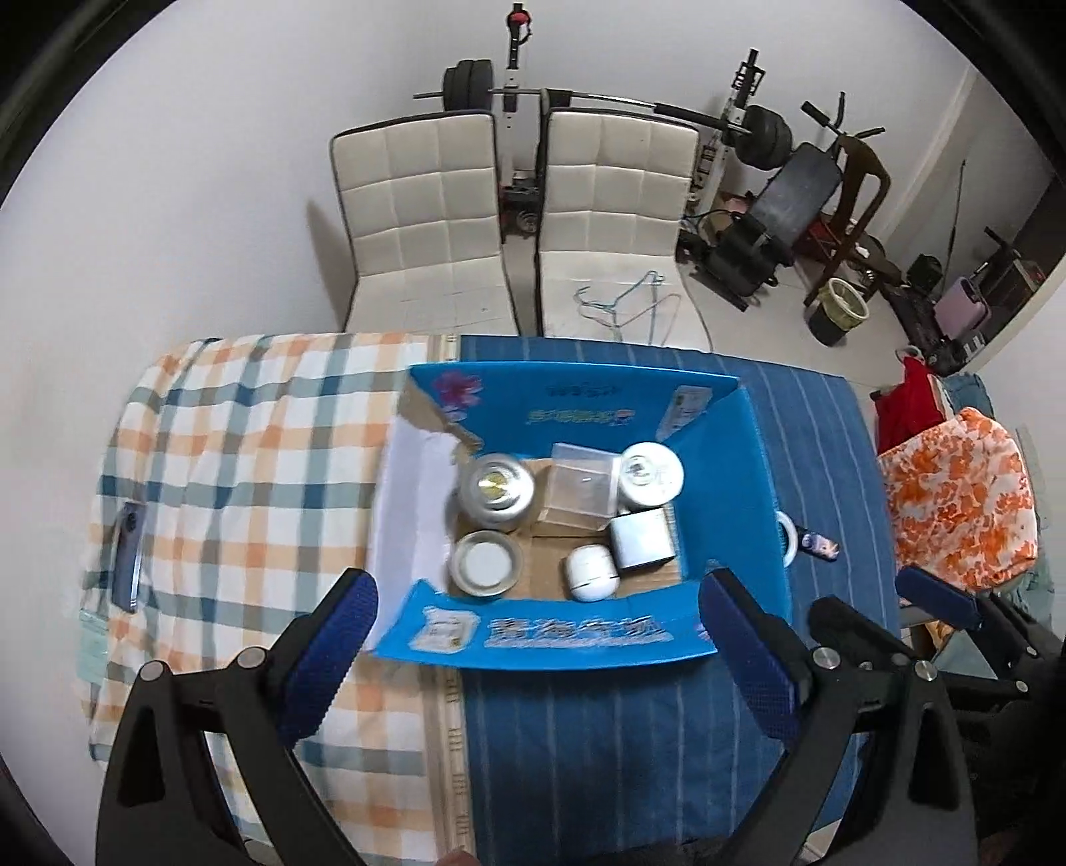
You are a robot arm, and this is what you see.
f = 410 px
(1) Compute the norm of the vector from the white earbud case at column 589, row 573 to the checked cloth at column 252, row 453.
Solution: 416mm
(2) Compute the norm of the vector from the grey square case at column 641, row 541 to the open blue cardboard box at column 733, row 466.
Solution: 115mm
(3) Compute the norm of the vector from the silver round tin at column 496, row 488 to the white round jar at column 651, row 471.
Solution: 153mm
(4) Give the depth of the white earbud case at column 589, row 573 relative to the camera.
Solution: 373mm
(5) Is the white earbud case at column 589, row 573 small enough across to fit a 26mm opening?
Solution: No
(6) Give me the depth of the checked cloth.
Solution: 418mm
